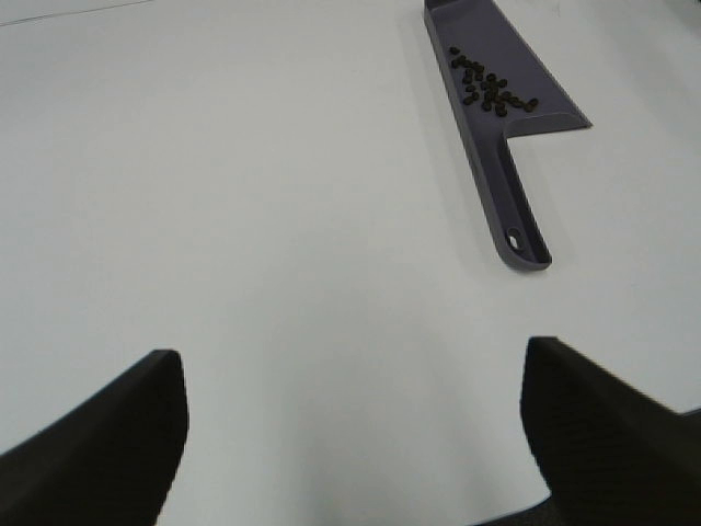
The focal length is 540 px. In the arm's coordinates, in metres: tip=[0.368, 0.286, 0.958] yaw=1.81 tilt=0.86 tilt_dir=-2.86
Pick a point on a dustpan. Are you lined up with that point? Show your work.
Dustpan: at (498, 65)
Where the gripper would land if lowered straight down: (355, 478)
Error right in the image ≈ 0.129 m
Error up in the image ≈ 0.345 m
Image right, in the arm's axes = (cos(yaw), sin(yaw)) = (cos(1.81), sin(1.81)) = (-0.237, 0.972)
Image up, in the arm's axes = (-sin(yaw), cos(yaw)) = (-0.972, -0.237)
Move = error right × image right + error up × image up = 0.129 × (-0.237, 0.972) + 0.345 × (-0.972, -0.237) = (-0.366, 0.044) m
New position = tip + move = (0.368, 0.286) + (-0.366, 0.044) = (0.002, 0.330) m
Distance to move = √((-0.366)² + 0.044²) = 0.369 m
Lined up (within 0.02 m)? 0.369 ≥ 0.02, so no
